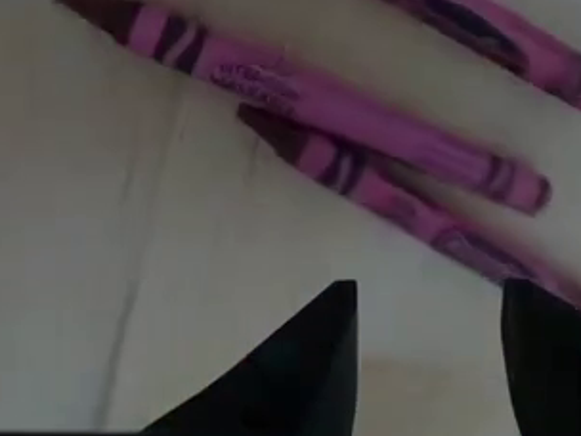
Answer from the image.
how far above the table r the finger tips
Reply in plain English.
The drop is 1.7 cm.
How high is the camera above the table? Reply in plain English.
The camera is at 10.2 cm.
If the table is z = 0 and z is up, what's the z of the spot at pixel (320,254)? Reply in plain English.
It's 0.0 cm up.
